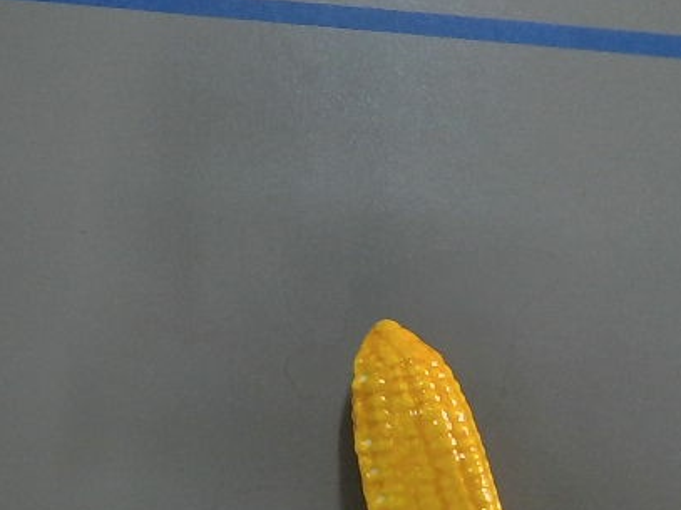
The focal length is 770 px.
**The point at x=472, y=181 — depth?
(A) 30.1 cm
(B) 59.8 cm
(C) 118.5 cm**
(A) 30.1 cm

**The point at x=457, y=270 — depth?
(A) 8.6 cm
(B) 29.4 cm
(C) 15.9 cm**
(B) 29.4 cm

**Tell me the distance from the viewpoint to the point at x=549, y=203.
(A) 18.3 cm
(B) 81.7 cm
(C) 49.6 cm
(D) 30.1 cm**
(D) 30.1 cm

